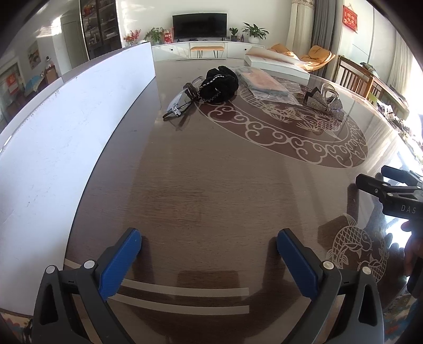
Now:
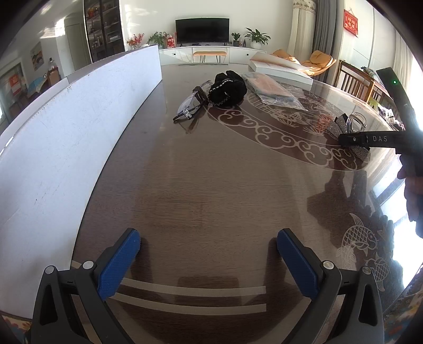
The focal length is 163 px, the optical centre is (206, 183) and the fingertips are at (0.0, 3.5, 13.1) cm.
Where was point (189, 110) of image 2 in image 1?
[179, 108]
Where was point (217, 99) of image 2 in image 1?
[208, 95]
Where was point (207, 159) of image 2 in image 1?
[195, 158]
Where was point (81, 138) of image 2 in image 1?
[70, 140]
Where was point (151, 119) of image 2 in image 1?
[142, 116]
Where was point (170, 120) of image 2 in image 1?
[160, 117]
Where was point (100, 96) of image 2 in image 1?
[88, 97]
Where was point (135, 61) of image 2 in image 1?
[126, 59]
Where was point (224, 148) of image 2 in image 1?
[212, 145]
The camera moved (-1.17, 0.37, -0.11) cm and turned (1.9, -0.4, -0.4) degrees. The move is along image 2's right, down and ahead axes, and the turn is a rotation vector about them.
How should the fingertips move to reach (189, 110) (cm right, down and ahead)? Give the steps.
Same point in image 1: (179, 108)
Lens distortion: small
Corrected for the turn = (179, 108) rotated by (-1.9, 0.4, 0.4) degrees = (181, 114)
Parallax in x = 181 - 189 = -8 px, too small to triangulate
Estimated depth ≈ 20.5 cm
Right of the camera ≈ -2.3 cm
Down from the camera ≈ -9.9 cm
Offset = (right, down, depth) - fingertips = (-2.3, -9.9, 20.5) - (0.0, 3.5, 13.1) = (-2.3, -13.4, 7.4) cm
Between the fingers? no
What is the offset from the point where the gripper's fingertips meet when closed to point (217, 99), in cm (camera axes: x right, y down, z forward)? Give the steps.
Same point in image 1: (208, 95)
Lens distortion: too large to triangulate
Estimated depth ≈ 22.1 cm
Right of the camera ≈ 1.6 cm
Down from the camera ≈ -12.7 cm
Offset = (right, down, depth) - fingertips = (1.6, -12.7, 22.1) - (0.0, 3.5, 13.1) = (1.6, -16.2, 9.0) cm
Between the fingers? no
